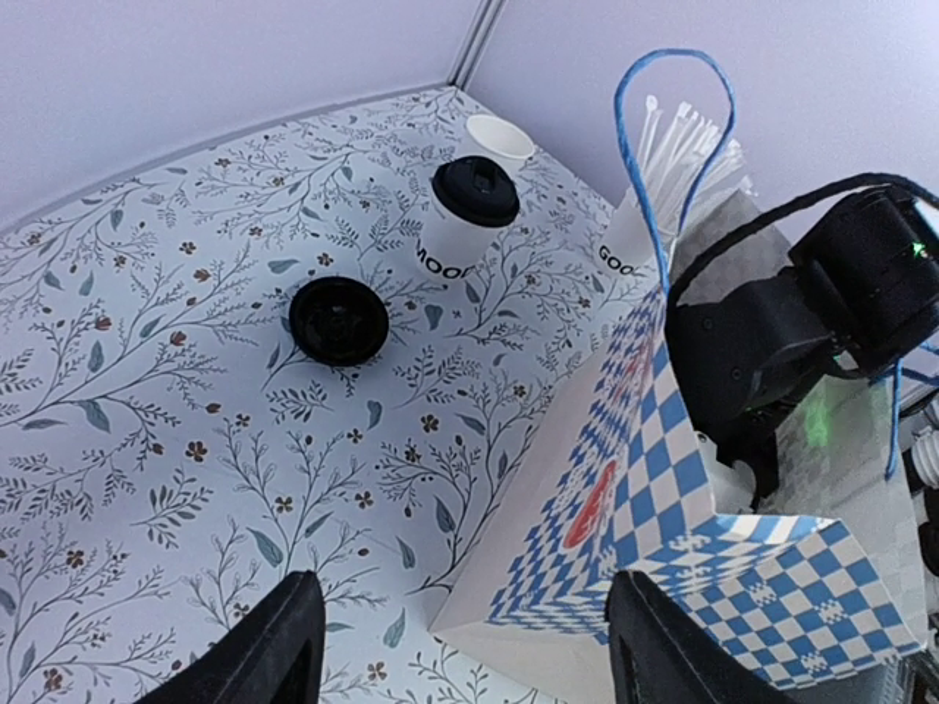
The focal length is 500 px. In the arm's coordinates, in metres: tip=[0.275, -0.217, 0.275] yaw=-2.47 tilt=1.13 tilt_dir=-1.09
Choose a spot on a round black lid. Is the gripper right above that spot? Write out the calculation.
Round black lid: pixel (338, 314)
Where the gripper would land: (319, 640)
Gap right in the picture ≈ -0.023 m, ignoring height (the point only appears right of the landing spot because of the viewpoint)
Gap up in the picture ≈ 0.279 m
Picture right, in the arm's axes = (cos(yaw), sin(yaw)) = (cos(-2.47), sin(-2.47)) = (-0.783, -0.622)
Picture up, in the arm's axes = (-sin(yaw), cos(yaw)) = (0.622, -0.783)
Move = gap right × picture right + gap up × picture up = -0.023 × (-0.783, -0.622) + 0.279 × (0.622, -0.783) = (0.192, -0.204) m
Target = tip + move = (0.275, -0.217) + (0.192, -0.204) = (0.467, -0.421) m
Distance to move = √(0.192² + (-0.204)²) = 0.280 m
Lined up (within 0.02 m)? 0.280 ≥ 0.02, so no
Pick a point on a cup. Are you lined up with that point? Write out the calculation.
Cup: pixel (474, 201)
Where the gripper would land: (319, 640)
Gap right in the picture ≈ 0.069 m
Gap up in the picture ≈ 0.355 m
Picture right, in the arm's axes = (cos(yaw), sin(yaw)) = (cos(-2.47), sin(-2.47)) = (-0.783, -0.622)
Picture up, in the arm's axes = (-sin(yaw), cos(yaw)) = (0.622, -0.783)
Move = gap right × picture right + gap up × picture up = 0.069 × (-0.783, -0.622) + 0.355 × (0.622, -0.783) = (0.167, -0.321) m
Target = tip + move = (0.275, -0.217) + (0.167, -0.321) = (0.442, -0.538) m
Distance to move = √(0.167² + (-0.321)²) = 0.362 m
Lined up (within 0.02 m)? 0.362 ≥ 0.02, so no
